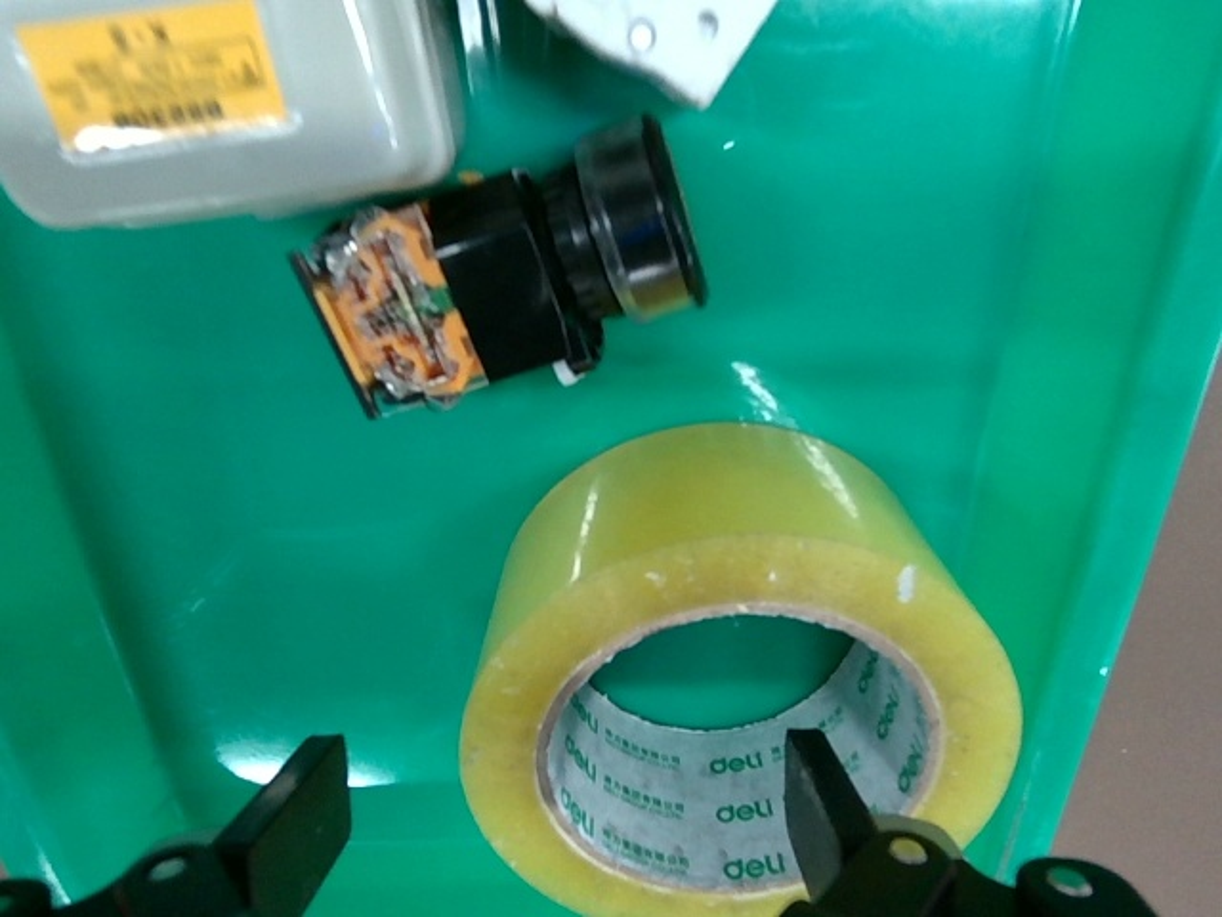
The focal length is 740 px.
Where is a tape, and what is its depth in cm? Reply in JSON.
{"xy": [737, 669], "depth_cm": 19.6}
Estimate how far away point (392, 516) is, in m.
0.174
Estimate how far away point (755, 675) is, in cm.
19.7
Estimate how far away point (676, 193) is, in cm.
12.1
